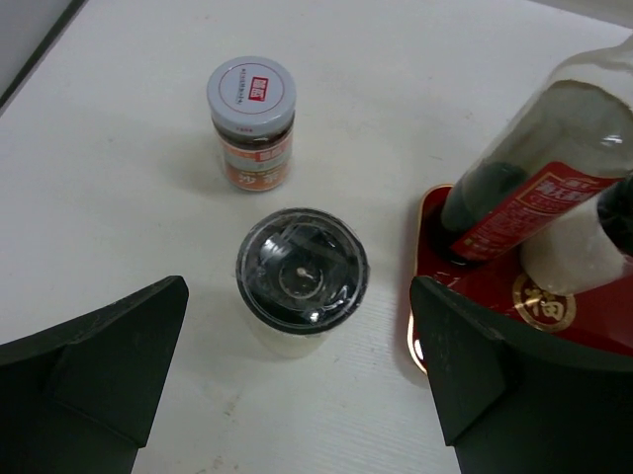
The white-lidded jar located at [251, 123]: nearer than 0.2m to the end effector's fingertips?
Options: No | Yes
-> Yes
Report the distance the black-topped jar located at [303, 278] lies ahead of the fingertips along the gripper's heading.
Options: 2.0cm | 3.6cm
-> 2.0cm
